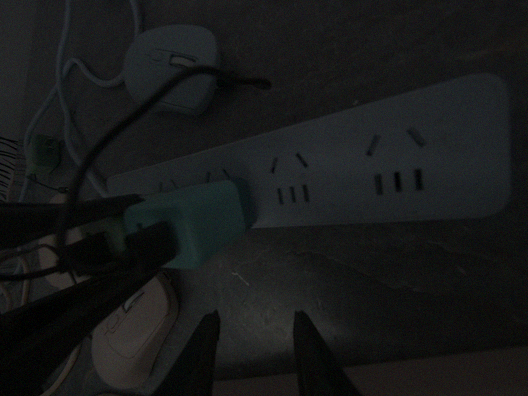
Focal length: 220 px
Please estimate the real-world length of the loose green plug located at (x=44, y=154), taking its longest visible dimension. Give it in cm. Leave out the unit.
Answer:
5.7
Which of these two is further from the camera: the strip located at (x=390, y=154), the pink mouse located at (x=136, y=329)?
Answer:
pink mouse
